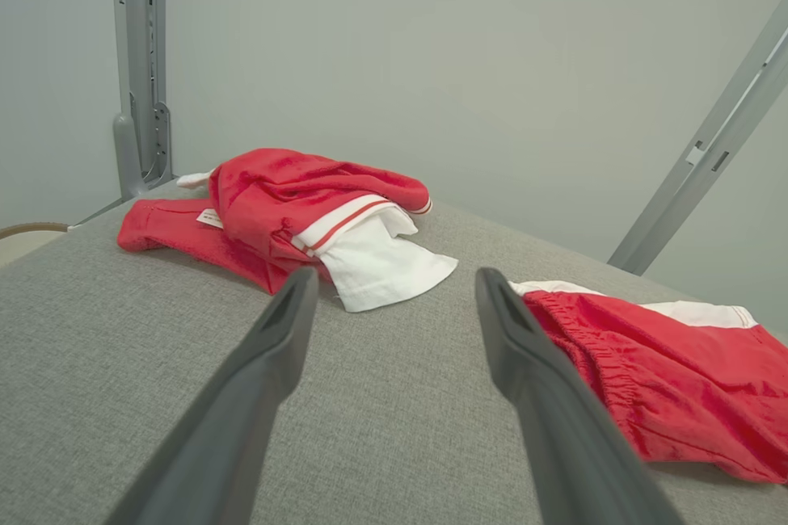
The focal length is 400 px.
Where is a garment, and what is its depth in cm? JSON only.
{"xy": [306, 209], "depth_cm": 26.8}
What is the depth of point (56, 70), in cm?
55.0
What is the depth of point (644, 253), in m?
0.752
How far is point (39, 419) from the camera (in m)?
0.178
